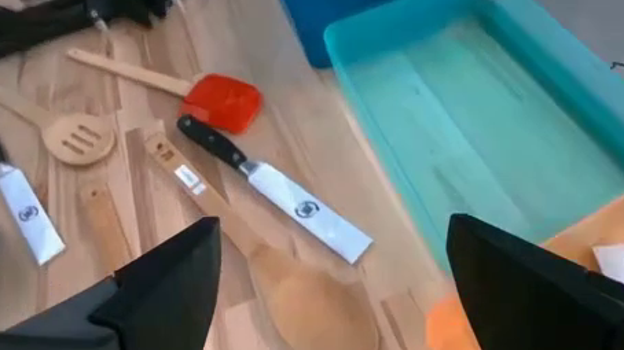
Which sits further from the lens, the spot at (206,179) or the spot at (619,236)?
The spot at (206,179).
Between the spot at (345,180) and the spot at (576,229), what's closest to the camera?
The spot at (576,229).
What's the z-distance of the spot at (235,128) from the camera?
About 0.449 m.
Depth estimate for the spot at (92,209), please.
About 0.427 m.
Please estimate how far the spot at (235,128) lies from the spot at (206,179).
About 0.060 m.
